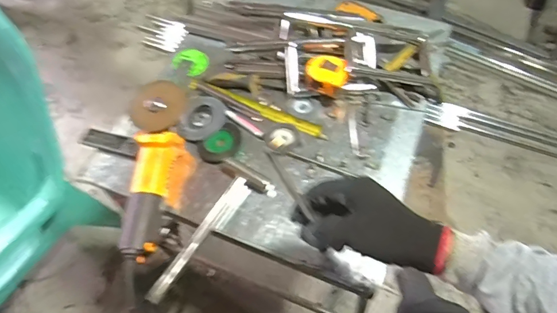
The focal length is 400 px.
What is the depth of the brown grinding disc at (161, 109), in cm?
70.0
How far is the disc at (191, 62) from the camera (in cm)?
86.4
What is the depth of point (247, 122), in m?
0.765
